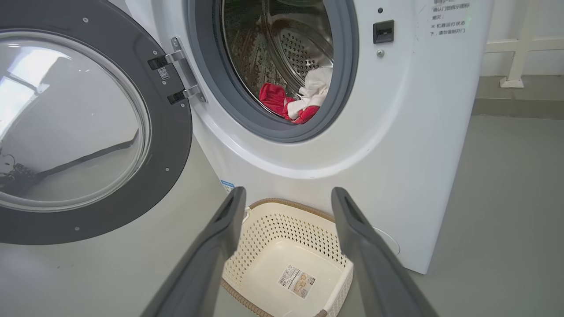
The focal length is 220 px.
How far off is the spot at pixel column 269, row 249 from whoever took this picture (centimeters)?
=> About 58.5 cm.
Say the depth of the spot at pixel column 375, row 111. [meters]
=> About 0.298 m from the camera.
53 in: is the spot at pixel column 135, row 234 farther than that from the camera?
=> No.
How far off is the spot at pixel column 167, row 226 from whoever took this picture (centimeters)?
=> Its depth is about 75.4 cm.
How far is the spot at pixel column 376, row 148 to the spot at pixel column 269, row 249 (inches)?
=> Around 16.4 in, point to point.
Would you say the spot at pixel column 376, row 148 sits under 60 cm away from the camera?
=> Yes.
